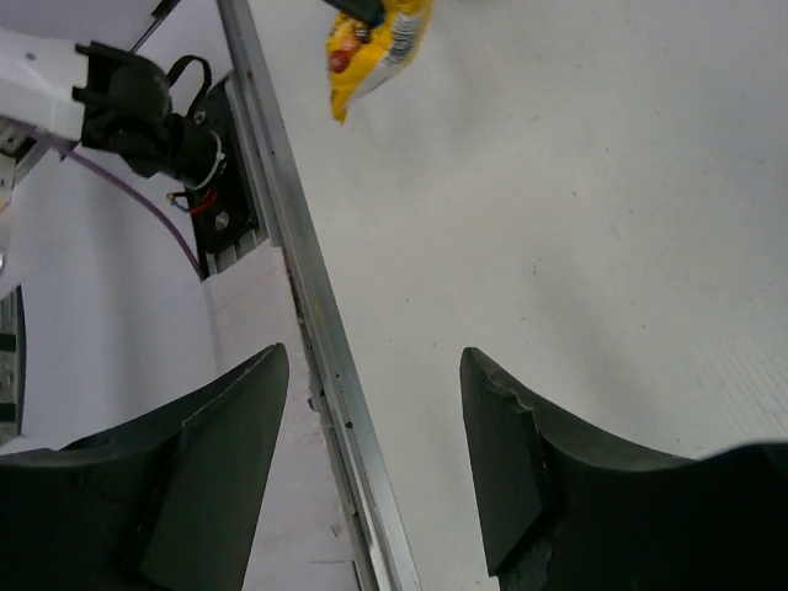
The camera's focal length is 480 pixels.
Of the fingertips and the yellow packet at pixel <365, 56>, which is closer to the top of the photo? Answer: The yellow packet at pixel <365, 56>.
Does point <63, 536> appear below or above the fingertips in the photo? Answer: Below.
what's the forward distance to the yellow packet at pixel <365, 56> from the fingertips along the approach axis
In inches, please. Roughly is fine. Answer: 7 inches.
